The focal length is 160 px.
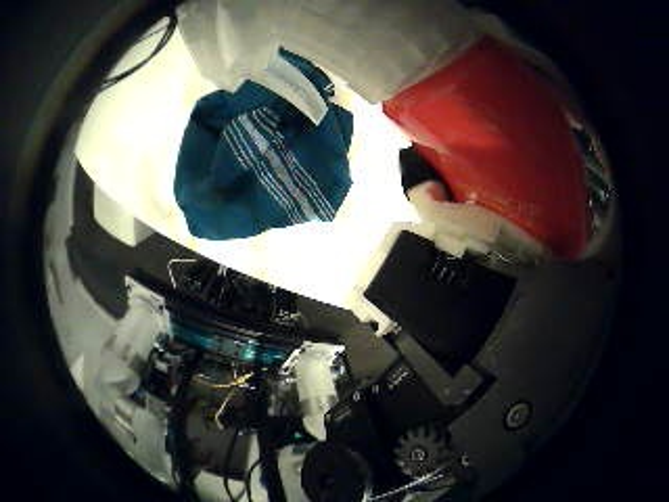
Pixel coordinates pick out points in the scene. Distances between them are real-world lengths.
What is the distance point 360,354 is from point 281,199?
2231 millimetres

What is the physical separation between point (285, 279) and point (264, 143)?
0.890 feet

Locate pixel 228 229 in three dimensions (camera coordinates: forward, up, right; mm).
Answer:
(246, 32, -177)

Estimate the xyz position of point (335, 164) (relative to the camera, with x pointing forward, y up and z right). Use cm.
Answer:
(20.5, 11.5, 0.6)

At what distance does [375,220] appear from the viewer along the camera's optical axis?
326 mm

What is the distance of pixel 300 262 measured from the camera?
1.091 ft

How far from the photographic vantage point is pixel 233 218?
24.1 cm

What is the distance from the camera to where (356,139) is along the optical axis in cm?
25.1

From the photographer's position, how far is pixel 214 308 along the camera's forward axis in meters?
0.302

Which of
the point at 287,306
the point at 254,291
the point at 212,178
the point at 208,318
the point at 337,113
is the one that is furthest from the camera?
the point at 254,291

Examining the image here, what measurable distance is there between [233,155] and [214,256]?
0.227m

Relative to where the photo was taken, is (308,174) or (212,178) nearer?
(212,178)

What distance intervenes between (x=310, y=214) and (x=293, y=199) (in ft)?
0.112

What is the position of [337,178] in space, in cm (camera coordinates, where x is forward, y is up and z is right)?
(21.7, 9.8, 0.9)

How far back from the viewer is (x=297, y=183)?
215mm

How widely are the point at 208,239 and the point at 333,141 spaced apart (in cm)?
27.2

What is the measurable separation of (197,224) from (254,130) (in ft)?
0.648

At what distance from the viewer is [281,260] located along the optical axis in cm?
32.2

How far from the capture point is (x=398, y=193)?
30.8cm

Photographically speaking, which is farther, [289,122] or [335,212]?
[335,212]

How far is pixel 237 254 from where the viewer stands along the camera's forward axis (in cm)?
29.5

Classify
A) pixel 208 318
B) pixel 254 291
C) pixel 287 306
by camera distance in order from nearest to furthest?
1. pixel 208 318
2. pixel 287 306
3. pixel 254 291

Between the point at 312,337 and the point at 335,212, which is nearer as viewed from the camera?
the point at 335,212
